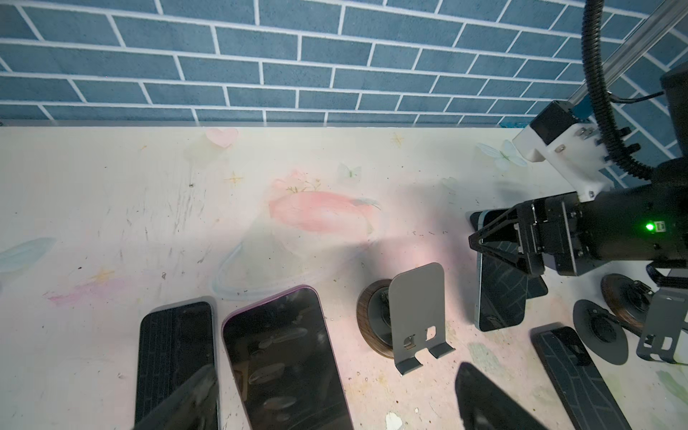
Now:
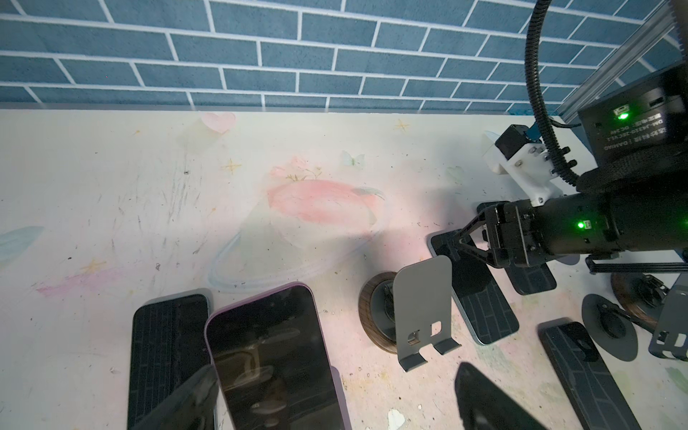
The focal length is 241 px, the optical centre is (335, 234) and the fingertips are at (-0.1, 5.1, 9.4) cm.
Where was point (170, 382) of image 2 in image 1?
[177, 387]
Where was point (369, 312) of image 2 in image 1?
[367, 318]
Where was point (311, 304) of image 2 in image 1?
[317, 306]
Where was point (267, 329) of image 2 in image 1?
[277, 329]
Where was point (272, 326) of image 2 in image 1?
[282, 326]
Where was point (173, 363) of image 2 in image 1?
[177, 371]
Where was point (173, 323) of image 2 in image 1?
[179, 329]
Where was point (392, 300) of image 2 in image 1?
[388, 305]
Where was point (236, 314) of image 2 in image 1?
[249, 315]
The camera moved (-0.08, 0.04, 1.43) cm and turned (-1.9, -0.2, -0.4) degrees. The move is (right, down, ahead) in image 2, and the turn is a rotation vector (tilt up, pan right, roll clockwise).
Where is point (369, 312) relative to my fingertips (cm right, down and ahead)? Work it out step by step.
Same point in image 1: (367, 318)
Lens distortion: small
Corrected for the turn = (367, 318) rotated by (1.9, 0.2, 0.4) degrees = (367, 309)
Shift in y = 309 − 312 = -3 px, too small to triangulate
Depth by eye ≈ 29.3 cm
Right of the camera ≈ 4.2 cm
Down from the camera ≈ 8.8 cm
Offset = (right, down, depth) − fingertips = (4.2, 8.8, 29.3) − (-0.1, 5.1, 9.4) = (4.3, 3.7, 19.9) cm
Between the fingers? no
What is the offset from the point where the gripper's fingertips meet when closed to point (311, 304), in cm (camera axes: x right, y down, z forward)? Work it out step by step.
Same point in image 1: (317, 306)
Lens distortion: small
Corrected for the turn = (317, 306) rotated by (1.9, 0.2, 0.4) degrees = (318, 297)
Shift in x = 318 − 311 = 7 px, too small to triangulate
Depth by eye ≈ 17.3 cm
Right of the camera ≈ -1.7 cm
Down from the camera ≈ 4.7 cm
Offset = (right, down, depth) − fingertips = (-1.7, 4.7, 17.3) − (-0.1, 5.1, 9.4) = (-1.6, -0.4, 7.9) cm
Between the fingers? no
